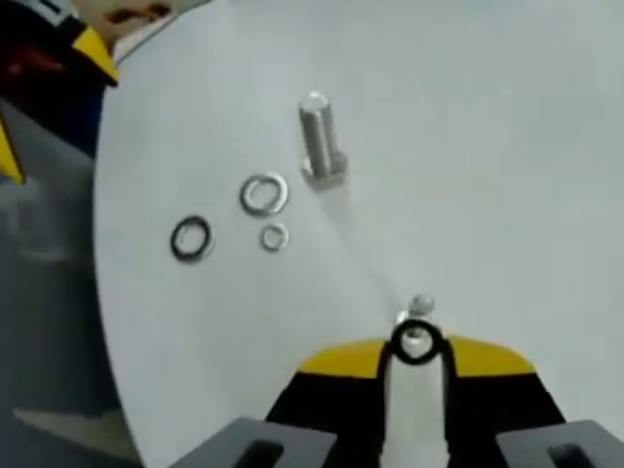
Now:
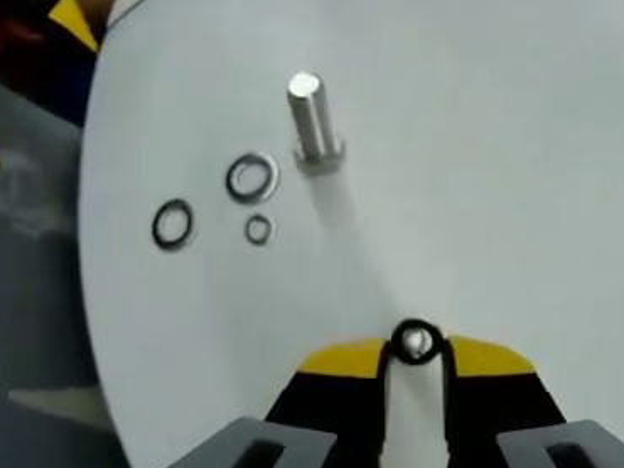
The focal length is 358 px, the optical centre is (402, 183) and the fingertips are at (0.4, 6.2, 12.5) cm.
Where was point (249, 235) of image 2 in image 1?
[264, 243]
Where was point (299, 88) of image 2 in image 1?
[310, 105]
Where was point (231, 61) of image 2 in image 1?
[237, 93]
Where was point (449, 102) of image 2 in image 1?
[437, 120]
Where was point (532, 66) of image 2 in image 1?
[509, 86]
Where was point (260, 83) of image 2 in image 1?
[264, 111]
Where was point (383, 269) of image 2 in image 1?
[388, 267]
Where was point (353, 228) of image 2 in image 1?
[359, 236]
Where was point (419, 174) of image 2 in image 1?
[414, 183]
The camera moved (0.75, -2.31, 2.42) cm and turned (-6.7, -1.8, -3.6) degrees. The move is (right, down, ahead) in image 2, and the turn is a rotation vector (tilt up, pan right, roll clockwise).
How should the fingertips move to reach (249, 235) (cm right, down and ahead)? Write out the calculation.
Match in image 1: (264, 243)
Lens distortion: small
With the camera's turn undone = (264, 243) rotated by (6.7, 1.8, 3.6) degrees = (276, 192)
Parallax in y = 192 − 235 = -43 px
Pixels from centre = 192 − 183 = 9 px
Depth = (focal length × move down − pixels from centre × move ahead) / parallax = (358 × (-2.31) − 9 × 2.42) / (-43) = (-826.98 − 21.78) / (-43) = -848.76 / (-43) = 19.7 cm
Right of the camera ≈ -9.0 cm
Down from the camera ≈ 3.1 cm
Offset = (right, down, depth) − fingertips = (-9.0, 3.1, 19.7) − (0.4, 6.2, 12.5) = (-9.4, -3.1, 7.2) cm
Is that point where the fingertips would close? no
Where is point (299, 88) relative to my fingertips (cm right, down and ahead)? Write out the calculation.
Match in image 1: (310, 105)
Lens distortion: small
With the camera's turn undone = (310, 105) rotated by (6.7, 1.8, 3.6) degrees = (326, 55)
Parallax in y = 55 − 88 = -33 px
Pixels from centre = 55 − 183 = -128 px
Depth = (focal length × move down − pixels from centre × move ahead) / parallax = (358 × (-2.31) − (-128) × 2.42) / (-33) = (-826.98 − (-309.76)) / (-33) = -517.22 / (-33) = 15.7 cm
Right of the camera ≈ -4.8 cm
Down from the camera ≈ -4.4 cm
Offset = (right, down, depth) − fingertips = (-4.8, -4.4, 15.7) − (0.4, 6.2, 12.5) = (-5.2, -10.6, 3.2) cm
Is that point where the fingertips would close? no
